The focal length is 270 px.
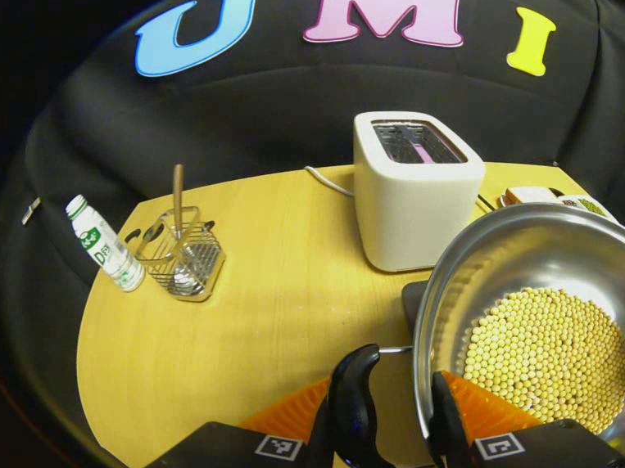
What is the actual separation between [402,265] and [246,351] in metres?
0.233

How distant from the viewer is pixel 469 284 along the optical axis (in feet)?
0.515

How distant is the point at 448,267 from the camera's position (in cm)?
13.2

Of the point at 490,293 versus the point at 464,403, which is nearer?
the point at 464,403

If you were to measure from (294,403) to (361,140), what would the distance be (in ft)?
0.958

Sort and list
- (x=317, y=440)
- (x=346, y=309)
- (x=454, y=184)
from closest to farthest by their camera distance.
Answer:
(x=317, y=440), (x=454, y=184), (x=346, y=309)

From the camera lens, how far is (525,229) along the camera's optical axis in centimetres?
15.2

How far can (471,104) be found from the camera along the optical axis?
1.731 feet

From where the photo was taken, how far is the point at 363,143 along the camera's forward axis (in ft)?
0.927

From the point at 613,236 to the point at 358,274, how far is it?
0.310m

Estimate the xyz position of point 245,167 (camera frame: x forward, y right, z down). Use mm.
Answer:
(661, -184, -195)

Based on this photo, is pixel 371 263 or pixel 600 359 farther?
pixel 371 263

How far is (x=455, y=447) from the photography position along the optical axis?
0.163ft

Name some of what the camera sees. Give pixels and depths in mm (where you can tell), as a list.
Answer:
- smooth white toaster (418, 191): 239 mm
- pot (559, 280): 156 mm
- pale wooden table (258, 310): 333 mm
- wire basket (184, 257)
- small white bottle (106, 245)
- black loop handle (356, 412): 90 mm

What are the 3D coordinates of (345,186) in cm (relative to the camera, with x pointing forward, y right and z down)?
(50.4, 5.9, -10.5)

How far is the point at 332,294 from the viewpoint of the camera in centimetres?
33.1

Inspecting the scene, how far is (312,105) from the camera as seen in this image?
55.7 cm

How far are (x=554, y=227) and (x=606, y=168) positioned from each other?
84.9cm
